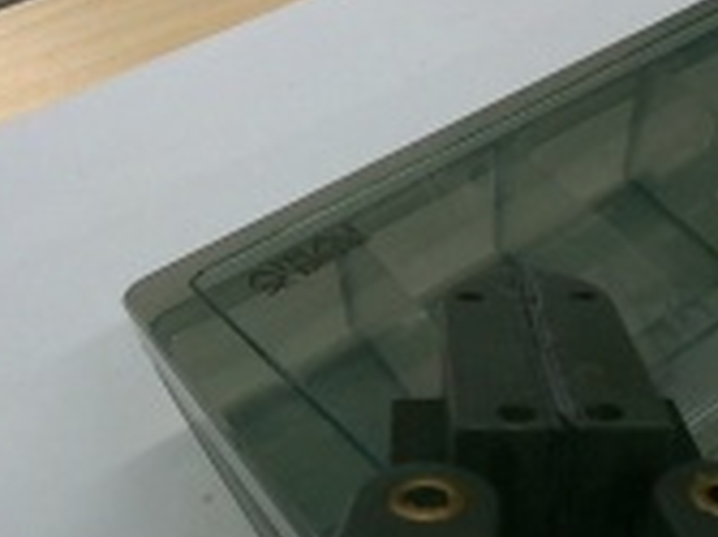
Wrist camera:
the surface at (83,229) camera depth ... 283 mm.
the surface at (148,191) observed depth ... 290 mm.
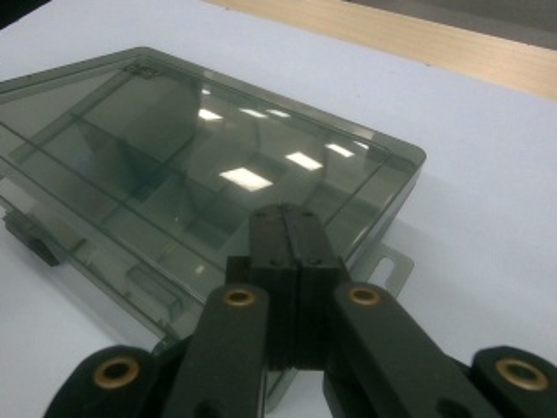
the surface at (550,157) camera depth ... 239 mm.
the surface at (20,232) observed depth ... 183 mm.
